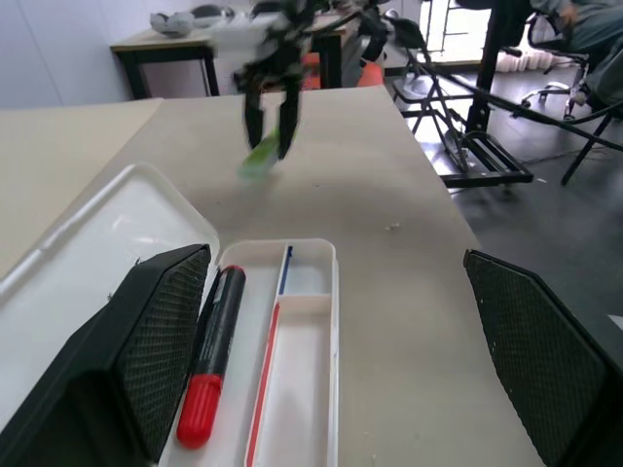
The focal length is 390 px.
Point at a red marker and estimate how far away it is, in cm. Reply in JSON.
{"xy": [196, 423], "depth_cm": 18.8}
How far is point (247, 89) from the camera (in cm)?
35.7
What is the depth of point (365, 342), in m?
0.231
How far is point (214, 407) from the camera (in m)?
0.199
